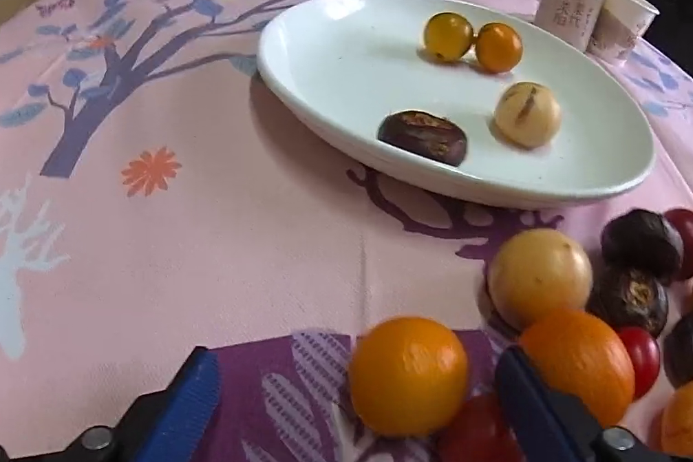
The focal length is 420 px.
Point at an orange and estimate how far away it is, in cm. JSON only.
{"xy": [408, 375], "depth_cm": 11.1}
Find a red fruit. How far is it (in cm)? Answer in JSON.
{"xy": [475, 441], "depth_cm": 10.7}
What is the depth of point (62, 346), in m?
0.129
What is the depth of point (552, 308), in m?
0.137
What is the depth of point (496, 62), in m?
0.275
